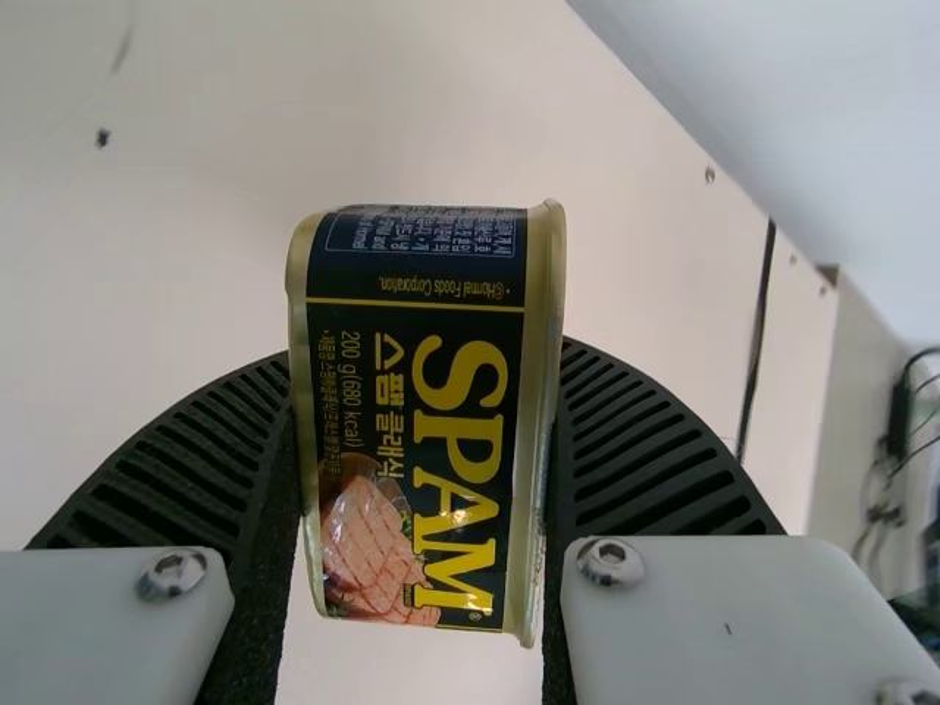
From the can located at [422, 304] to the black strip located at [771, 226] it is seventy-one centimetres.
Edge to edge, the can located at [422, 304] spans five centimetres.
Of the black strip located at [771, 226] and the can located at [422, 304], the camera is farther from the black strip.
